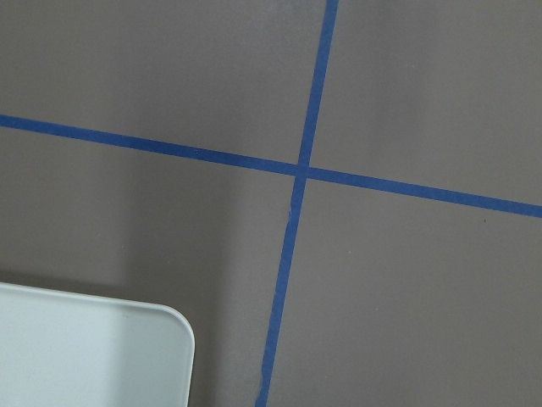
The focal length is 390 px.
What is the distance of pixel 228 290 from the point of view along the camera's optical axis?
348mm

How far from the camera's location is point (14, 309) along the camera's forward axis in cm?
34.6

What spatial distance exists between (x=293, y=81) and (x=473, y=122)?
16.1 cm

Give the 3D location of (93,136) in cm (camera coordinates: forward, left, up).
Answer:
(34.0, 15.5, 5.7)

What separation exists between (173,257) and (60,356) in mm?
135

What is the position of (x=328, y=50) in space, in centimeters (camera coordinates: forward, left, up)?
(33.7, -4.9, 13.1)

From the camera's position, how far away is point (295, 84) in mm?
338

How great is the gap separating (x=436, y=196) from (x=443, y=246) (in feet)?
0.147

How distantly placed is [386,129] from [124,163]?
23.1 cm

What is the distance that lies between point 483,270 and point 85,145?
0.369 metres

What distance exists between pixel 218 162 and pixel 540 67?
292 mm

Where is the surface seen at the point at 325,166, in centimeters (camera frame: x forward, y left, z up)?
(34.2, -4.8, 3.1)

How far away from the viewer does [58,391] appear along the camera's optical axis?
1.145 ft

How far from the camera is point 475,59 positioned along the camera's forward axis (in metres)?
0.338

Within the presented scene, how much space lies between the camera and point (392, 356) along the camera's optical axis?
13.85 inches

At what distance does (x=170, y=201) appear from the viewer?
13.53 inches

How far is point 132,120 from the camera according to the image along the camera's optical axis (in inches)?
13.38

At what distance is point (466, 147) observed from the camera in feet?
1.121
